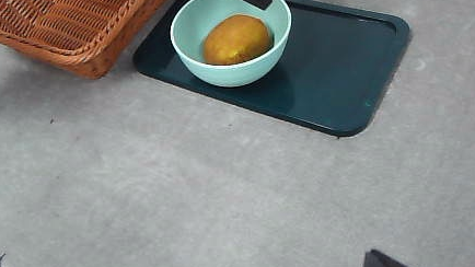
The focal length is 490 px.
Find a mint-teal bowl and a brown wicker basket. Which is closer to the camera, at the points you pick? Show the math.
Mint-teal bowl: pixel (212, 7), depth ≈ 52.9 cm
Brown wicker basket: pixel (71, 23), depth ≈ 61.4 cm
Depths: 52.9 < 61.4
Answer: mint-teal bowl
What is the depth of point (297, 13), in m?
0.558
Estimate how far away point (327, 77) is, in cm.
49.7
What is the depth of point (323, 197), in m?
0.427
